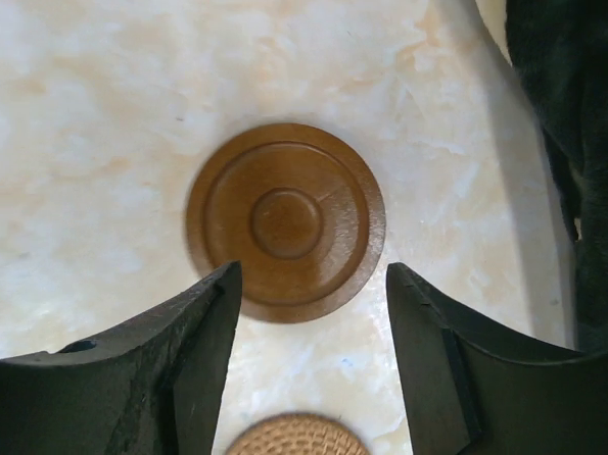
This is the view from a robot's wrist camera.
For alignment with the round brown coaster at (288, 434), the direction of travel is left.
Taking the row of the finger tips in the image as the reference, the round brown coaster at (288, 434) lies below it.
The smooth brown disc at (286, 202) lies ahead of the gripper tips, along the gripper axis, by 6.6 cm.
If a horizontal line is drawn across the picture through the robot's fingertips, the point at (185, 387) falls below it.
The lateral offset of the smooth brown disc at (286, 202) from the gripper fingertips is 1.6 cm to the left.
